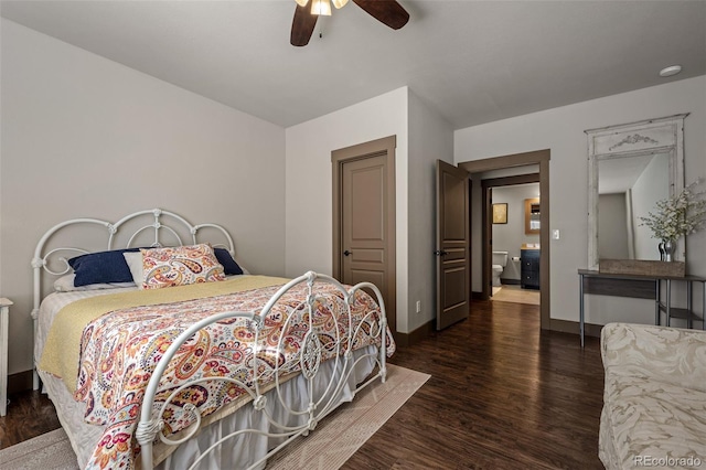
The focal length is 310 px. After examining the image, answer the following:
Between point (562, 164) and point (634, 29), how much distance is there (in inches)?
61.0

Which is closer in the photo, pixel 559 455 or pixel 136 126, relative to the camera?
pixel 559 455

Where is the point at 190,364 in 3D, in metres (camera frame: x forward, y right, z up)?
(1.13, -0.60, -0.48)

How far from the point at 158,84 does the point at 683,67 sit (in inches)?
190

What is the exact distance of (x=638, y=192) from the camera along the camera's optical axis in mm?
3188

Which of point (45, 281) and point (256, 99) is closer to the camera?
point (45, 281)

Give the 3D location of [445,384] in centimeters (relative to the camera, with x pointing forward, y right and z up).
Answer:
(227, 68, -110)

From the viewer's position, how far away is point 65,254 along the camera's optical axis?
2.41 meters

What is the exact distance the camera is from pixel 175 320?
1.32m

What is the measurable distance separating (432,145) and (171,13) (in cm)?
273

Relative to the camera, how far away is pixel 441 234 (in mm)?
3533

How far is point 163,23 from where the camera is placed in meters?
2.21

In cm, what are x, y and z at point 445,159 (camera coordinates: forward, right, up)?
(402, 120, 99)

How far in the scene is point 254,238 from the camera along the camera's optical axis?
383cm

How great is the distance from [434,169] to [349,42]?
1.77 metres

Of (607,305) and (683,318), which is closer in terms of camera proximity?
(683,318)

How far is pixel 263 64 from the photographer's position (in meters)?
2.72

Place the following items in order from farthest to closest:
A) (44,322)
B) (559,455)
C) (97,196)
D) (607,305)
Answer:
(607,305)
(97,196)
(44,322)
(559,455)

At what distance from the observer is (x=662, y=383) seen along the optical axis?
4.13 feet

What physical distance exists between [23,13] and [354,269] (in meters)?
3.36

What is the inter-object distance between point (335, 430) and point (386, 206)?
2182 millimetres

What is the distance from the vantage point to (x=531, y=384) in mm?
2258

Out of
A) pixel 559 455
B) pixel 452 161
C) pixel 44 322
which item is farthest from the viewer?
pixel 452 161
